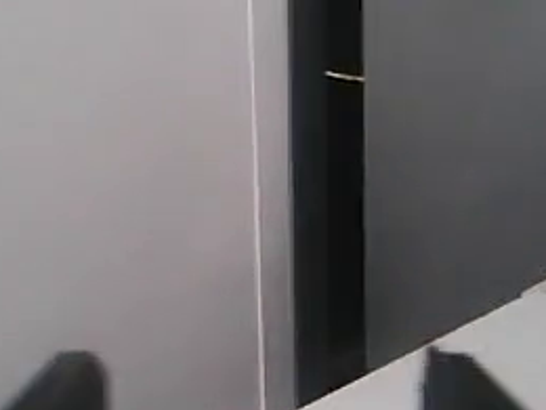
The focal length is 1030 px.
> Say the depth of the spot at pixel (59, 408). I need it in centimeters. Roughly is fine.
about 10 centimeters
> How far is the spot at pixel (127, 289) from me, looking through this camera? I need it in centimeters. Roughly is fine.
about 109 centimeters
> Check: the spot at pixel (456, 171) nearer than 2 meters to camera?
yes
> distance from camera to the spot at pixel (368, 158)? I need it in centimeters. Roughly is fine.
about 118 centimeters
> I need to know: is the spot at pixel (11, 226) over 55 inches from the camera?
no
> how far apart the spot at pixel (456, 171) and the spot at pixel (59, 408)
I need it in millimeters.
about 1224 millimeters
